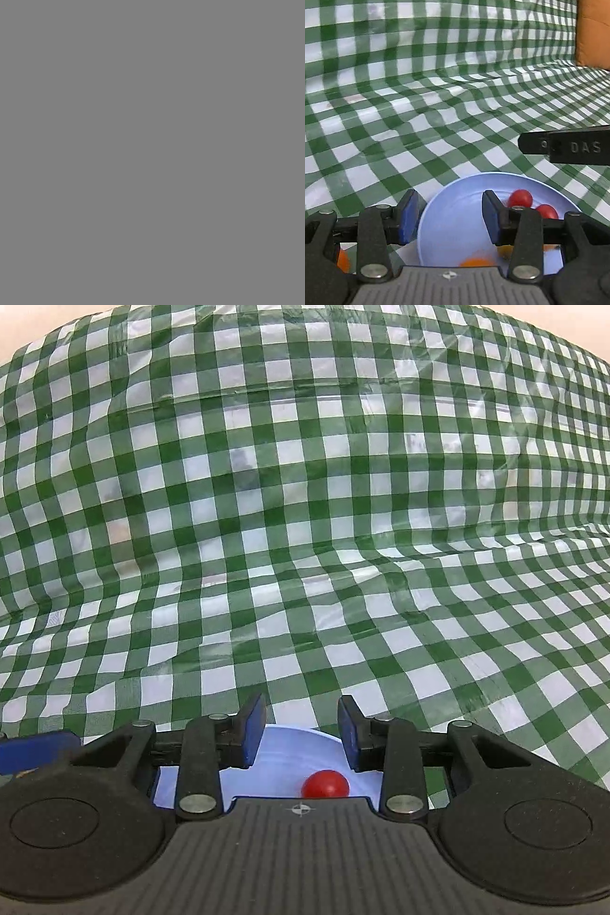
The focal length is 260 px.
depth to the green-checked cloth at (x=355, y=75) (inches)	16.6
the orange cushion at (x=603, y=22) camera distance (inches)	35.5
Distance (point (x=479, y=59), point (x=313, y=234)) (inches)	23.4
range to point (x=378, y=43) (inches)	16.5
